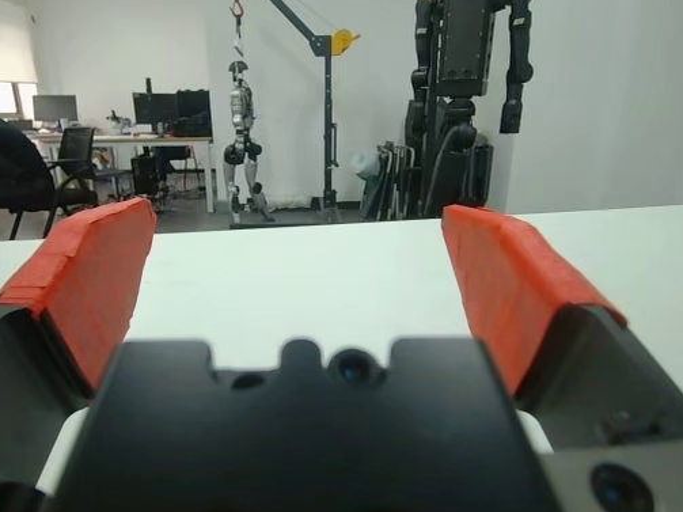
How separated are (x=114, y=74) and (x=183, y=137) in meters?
1.53

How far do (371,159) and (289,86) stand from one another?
911mm

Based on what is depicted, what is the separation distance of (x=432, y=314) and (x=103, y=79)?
501.7 cm

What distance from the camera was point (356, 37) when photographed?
3.26 meters

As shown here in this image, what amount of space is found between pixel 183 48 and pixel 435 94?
3.29 meters

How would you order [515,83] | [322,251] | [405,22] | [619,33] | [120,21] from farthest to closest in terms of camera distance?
[120,21]
[405,22]
[619,33]
[515,83]
[322,251]

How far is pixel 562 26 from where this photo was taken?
2.41 meters

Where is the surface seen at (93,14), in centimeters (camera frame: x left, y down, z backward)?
(257.0, -251.2, -395.1)

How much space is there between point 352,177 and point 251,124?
3.231 ft

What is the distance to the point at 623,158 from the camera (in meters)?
2.68

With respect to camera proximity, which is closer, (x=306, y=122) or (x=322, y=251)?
(x=322, y=251)

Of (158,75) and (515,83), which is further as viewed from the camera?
(158,75)

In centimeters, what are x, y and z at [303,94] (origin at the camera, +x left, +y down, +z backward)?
(31.8, -135.0, -337.4)

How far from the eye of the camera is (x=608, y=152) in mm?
2668

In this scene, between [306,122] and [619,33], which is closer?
[619,33]

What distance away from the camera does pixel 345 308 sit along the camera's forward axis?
40.8cm

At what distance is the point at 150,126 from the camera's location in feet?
12.67

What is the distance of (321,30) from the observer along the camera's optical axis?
3.23 m

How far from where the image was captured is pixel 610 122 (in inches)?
102.53

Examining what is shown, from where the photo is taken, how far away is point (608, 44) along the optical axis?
2448 millimetres

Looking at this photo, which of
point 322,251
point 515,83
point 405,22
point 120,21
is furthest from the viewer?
point 120,21

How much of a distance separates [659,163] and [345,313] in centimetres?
307.4

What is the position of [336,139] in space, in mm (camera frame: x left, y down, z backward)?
(49, -1012, -3529)
